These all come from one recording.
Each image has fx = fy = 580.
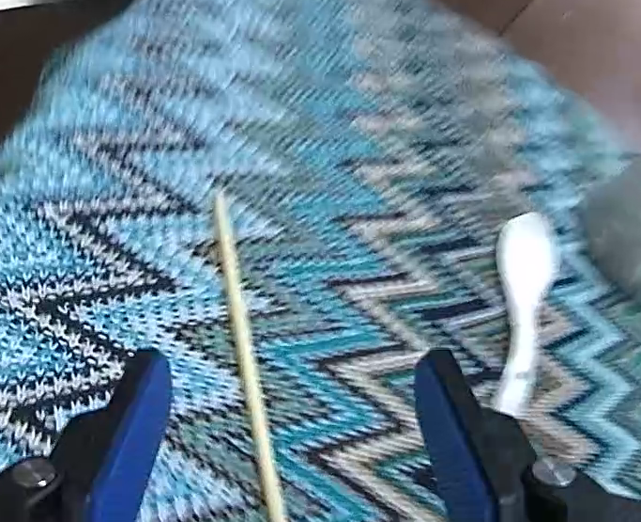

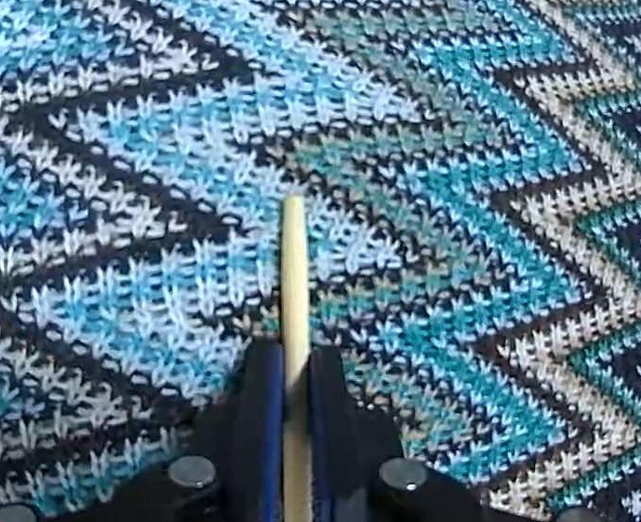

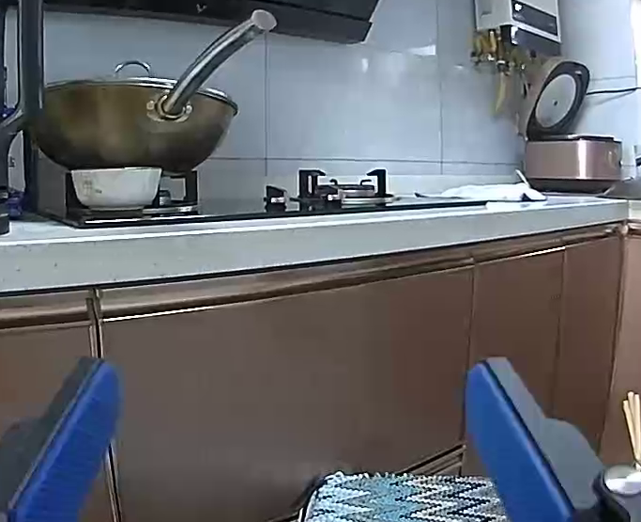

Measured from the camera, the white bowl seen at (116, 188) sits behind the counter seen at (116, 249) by 10.9 centimetres.
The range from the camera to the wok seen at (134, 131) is 70.5 centimetres.
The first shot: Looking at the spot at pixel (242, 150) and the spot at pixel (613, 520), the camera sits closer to the spot at pixel (613, 520).
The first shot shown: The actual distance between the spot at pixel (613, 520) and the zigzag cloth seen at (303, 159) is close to 26.2 centimetres.
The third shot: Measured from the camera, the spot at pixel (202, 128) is 77.4 centimetres away.
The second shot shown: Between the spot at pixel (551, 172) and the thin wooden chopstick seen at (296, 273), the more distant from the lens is the spot at pixel (551, 172).
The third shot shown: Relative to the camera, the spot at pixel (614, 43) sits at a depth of 168.5 centimetres.
